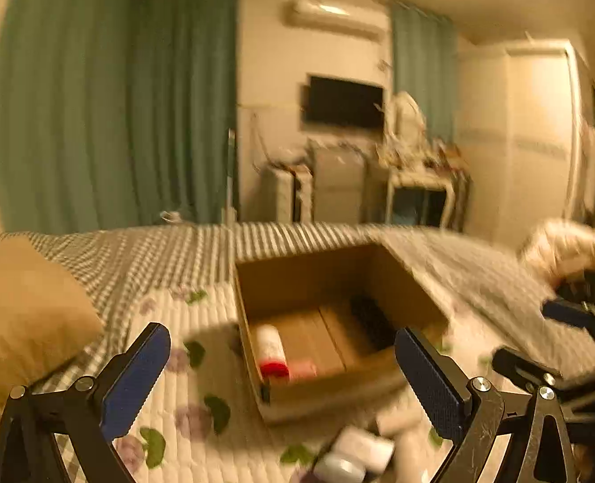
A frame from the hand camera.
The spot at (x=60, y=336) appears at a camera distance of 17 cm.
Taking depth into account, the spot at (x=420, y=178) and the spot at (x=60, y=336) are 242 cm apart.
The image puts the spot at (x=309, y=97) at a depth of 208 cm.
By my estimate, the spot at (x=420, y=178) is 213 cm from the camera.
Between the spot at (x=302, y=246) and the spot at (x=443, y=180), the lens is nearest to the spot at (x=302, y=246).
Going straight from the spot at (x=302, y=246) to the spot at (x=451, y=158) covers 234 cm.
